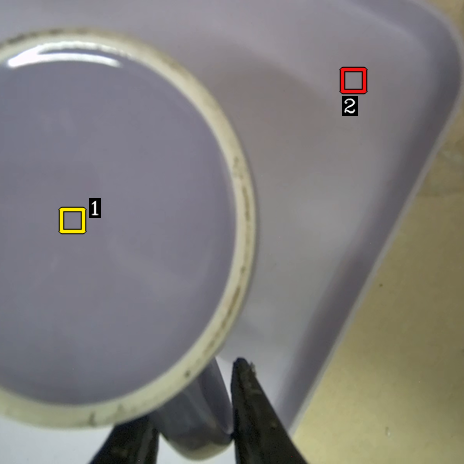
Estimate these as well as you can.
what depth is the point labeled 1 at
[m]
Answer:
0.055
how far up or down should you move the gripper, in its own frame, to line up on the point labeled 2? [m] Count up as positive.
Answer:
0.091
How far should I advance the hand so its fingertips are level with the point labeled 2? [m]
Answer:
0.088
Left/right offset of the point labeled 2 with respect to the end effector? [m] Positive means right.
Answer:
0.081
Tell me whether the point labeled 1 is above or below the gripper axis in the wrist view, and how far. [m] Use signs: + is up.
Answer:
0.064
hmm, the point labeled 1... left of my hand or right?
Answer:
left
